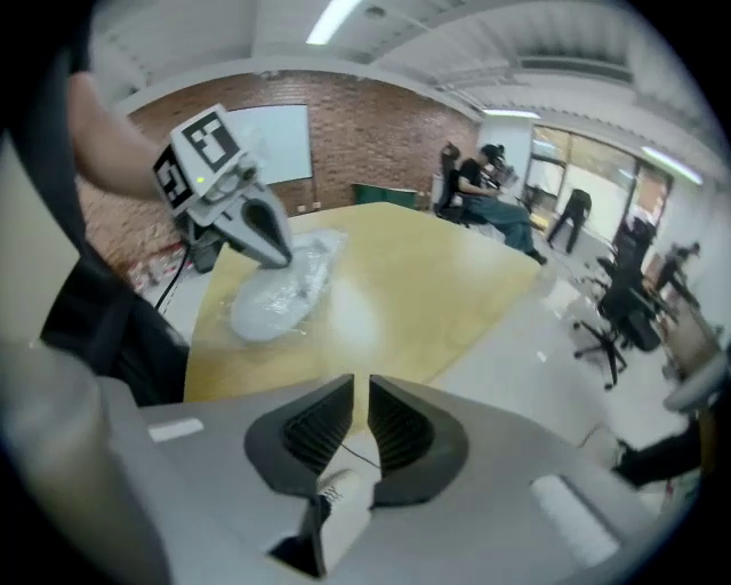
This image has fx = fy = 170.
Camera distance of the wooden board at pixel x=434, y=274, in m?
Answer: The wooden board at pixel x=434, y=274 sits about 0.250 m away.
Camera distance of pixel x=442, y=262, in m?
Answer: Pixel x=442, y=262 sits about 0.280 m away.
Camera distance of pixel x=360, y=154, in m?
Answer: Pixel x=360, y=154 sits about 2.374 m away.
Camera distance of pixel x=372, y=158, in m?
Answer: Pixel x=372, y=158 sits about 2.495 m away.
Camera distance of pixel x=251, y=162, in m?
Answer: Pixel x=251, y=162 sits about 0.140 m away.
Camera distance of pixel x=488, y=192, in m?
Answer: Pixel x=488, y=192 sits about 1.387 m away.
